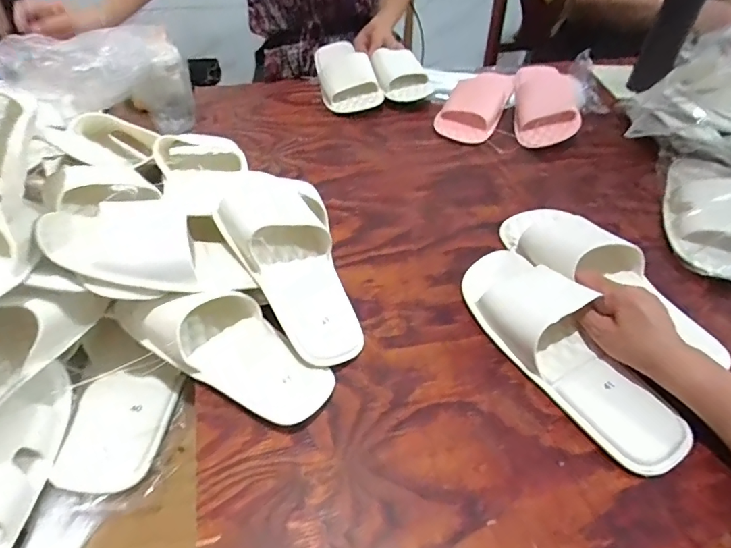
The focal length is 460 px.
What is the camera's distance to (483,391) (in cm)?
42.6

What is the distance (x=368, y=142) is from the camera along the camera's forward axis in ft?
2.432

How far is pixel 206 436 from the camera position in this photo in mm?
391

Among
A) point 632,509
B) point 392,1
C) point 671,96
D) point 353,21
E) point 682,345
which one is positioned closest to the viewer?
point 632,509

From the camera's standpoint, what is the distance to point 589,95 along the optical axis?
83.1 cm

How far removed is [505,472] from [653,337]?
0.178 m

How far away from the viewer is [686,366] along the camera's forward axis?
398 mm

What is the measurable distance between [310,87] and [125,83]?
1.034ft

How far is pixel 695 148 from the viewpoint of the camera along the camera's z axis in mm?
662

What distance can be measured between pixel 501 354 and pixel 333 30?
908 millimetres

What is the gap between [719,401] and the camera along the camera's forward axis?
38.6cm

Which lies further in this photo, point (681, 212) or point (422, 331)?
point (681, 212)

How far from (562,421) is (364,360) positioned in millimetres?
189

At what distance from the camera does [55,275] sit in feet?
1.260

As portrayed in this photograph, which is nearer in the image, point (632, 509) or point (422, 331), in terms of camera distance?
point (632, 509)

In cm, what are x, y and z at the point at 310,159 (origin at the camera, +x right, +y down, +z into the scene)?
(-8.5, -17.7, 71.0)

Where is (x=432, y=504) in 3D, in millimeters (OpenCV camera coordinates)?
(52, 180, 360)

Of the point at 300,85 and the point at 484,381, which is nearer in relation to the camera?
the point at 484,381

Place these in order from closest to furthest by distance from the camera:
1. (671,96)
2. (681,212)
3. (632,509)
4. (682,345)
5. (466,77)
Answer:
(632,509)
(682,345)
(681,212)
(671,96)
(466,77)

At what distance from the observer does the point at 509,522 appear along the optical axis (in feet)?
1.158

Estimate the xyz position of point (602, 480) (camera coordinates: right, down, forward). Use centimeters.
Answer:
(19.6, 17.1, 38.1)

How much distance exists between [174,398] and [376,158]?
440 mm

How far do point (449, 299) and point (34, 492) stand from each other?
1.372 feet
